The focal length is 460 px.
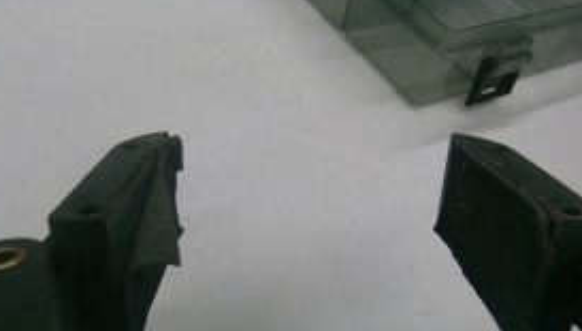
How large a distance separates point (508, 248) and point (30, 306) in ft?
0.259

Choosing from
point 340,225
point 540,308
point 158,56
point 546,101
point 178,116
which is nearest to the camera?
point 540,308

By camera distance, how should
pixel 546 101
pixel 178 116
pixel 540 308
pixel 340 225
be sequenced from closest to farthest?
1. pixel 540 308
2. pixel 340 225
3. pixel 178 116
4. pixel 546 101

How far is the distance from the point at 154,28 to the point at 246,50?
1.79 inches

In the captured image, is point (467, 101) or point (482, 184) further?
point (467, 101)

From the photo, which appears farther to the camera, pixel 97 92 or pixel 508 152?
pixel 97 92

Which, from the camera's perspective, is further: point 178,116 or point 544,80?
point 544,80

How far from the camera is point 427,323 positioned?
14.5 cm

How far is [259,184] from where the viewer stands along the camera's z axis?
0.565 ft

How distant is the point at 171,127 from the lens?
0.185 metres

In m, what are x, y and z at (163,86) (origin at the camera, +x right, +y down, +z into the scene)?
(-0.055, -0.034, 0.201)

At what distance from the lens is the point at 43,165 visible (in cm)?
16.2

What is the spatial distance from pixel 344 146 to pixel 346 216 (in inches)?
1.44

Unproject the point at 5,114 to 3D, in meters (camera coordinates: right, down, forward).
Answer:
(-0.109, -0.019, 0.176)

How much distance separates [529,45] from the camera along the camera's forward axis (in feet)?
0.685

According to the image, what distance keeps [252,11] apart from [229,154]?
10.7cm

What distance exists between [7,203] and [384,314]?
12.8cm

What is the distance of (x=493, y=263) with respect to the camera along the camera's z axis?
8.9 centimetres

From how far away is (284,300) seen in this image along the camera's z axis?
14.2 cm

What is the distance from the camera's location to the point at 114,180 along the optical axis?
83mm

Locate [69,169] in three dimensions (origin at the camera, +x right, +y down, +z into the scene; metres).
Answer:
(-0.078, 0.002, 0.163)

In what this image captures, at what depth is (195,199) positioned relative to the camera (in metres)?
0.163

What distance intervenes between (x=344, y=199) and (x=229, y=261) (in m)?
0.051
